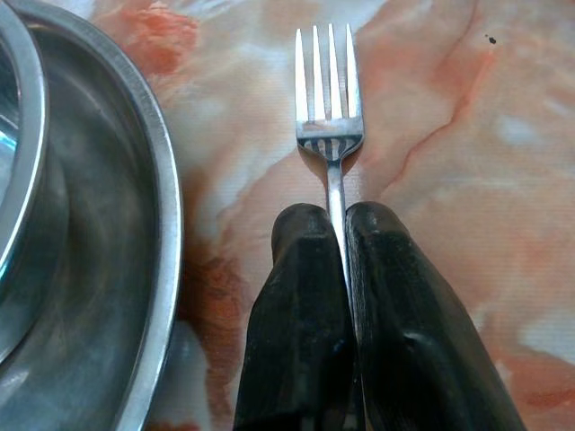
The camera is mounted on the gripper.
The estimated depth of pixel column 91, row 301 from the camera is eleven centimetres.
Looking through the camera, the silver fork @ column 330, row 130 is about thirteen centimetres away.
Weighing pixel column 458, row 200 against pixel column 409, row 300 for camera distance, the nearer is pixel column 409, row 300.
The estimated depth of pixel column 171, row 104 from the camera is fourteen centimetres.
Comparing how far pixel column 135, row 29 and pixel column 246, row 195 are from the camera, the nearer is pixel column 246, row 195.
